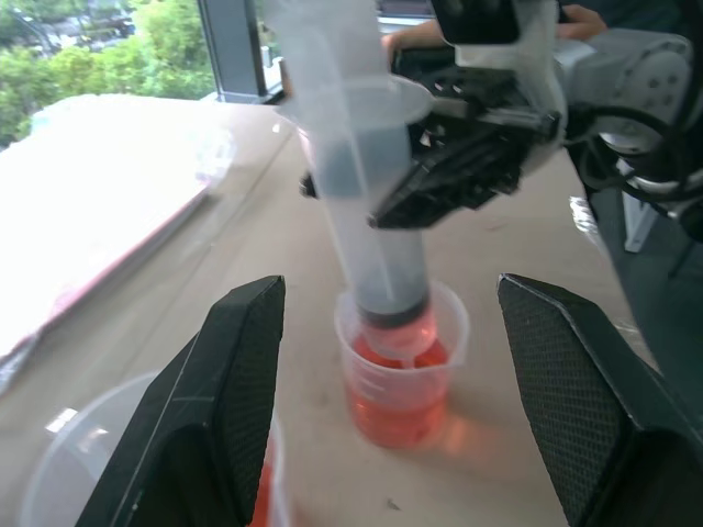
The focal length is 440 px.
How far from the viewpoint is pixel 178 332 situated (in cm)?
35.3

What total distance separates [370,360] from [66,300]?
0.274 metres

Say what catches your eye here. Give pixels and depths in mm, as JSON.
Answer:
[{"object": "syringe", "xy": [358, 187], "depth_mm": 176}]

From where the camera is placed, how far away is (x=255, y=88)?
1014 mm

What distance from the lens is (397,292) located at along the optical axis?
0.217m

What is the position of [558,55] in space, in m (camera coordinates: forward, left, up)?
(0.216, -0.104, 0.106)

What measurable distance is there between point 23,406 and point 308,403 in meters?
0.202

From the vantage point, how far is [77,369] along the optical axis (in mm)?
326

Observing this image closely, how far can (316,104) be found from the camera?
6.31 inches

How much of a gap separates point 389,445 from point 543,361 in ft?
0.708

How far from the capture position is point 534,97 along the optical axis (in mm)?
197

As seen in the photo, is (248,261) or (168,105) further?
(168,105)

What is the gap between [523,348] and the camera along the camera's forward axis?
9.0 centimetres

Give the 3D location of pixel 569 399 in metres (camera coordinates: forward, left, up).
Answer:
(0.070, -0.035, -0.022)

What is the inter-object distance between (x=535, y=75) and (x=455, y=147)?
0.053 m

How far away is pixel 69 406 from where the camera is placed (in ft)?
0.993

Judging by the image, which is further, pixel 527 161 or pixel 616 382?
pixel 527 161

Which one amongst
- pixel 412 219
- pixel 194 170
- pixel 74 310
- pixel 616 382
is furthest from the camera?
pixel 194 170
